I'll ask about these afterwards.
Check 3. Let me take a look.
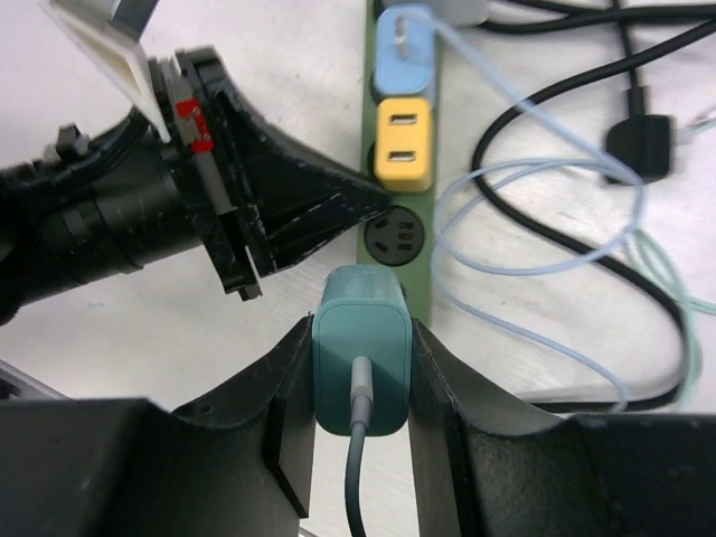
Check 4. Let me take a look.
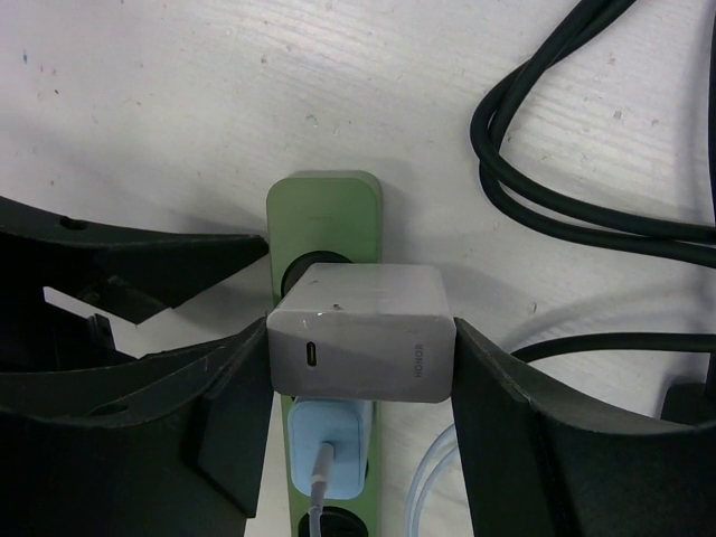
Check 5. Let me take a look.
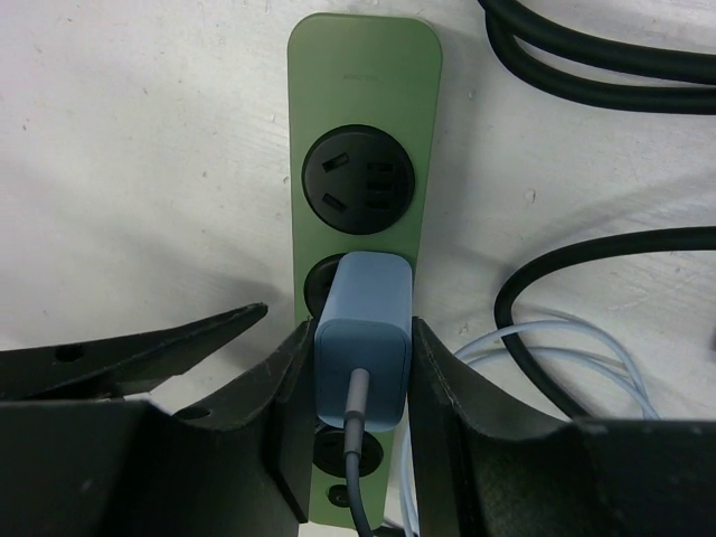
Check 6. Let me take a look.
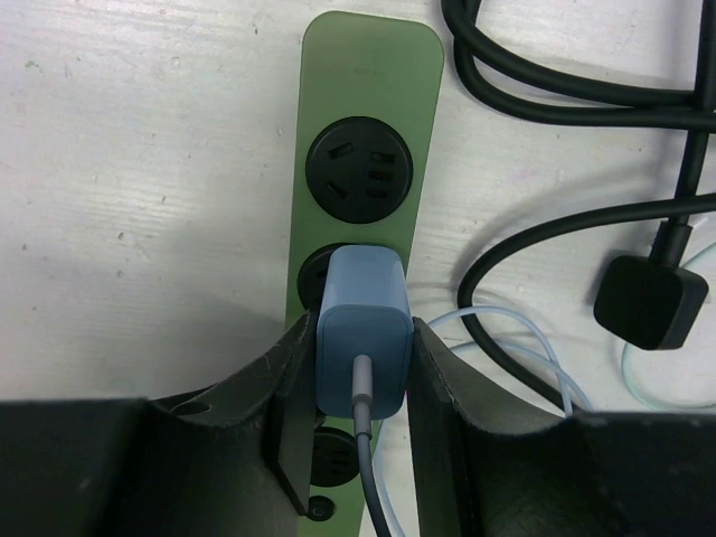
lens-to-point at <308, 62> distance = 13.7 cm
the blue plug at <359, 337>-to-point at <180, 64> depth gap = 3.6 cm
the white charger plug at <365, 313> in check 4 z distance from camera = 12.5 cm
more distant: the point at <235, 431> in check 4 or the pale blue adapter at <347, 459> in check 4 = the pale blue adapter at <347, 459> in check 4
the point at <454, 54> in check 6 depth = 16.1 cm
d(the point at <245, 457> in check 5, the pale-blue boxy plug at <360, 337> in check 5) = 6.6 cm
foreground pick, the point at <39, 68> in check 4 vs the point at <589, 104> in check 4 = the point at <589, 104> in check 4
